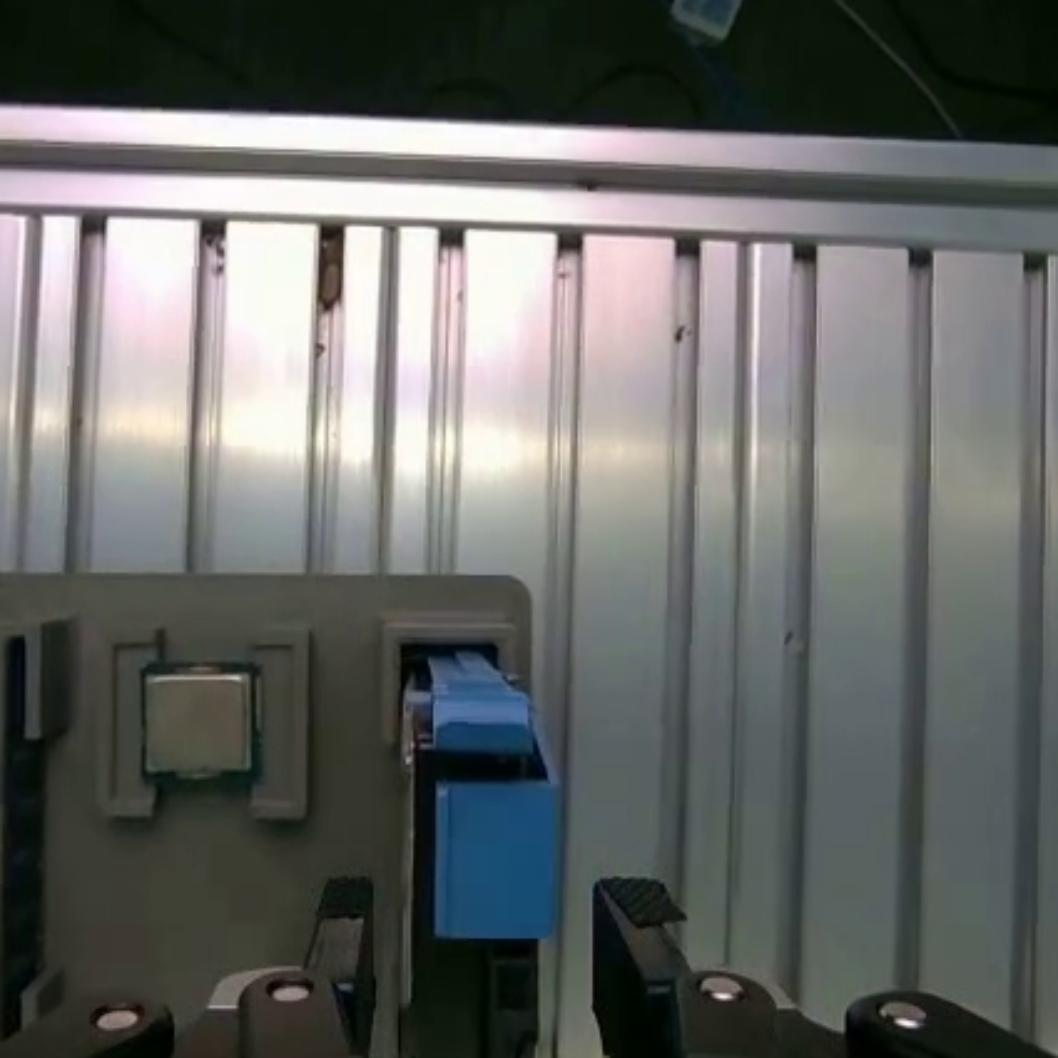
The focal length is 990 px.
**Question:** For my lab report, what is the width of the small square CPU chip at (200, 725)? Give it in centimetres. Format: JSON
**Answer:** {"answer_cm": 3.4}

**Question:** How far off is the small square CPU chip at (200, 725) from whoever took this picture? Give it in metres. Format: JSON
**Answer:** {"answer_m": 0.303}

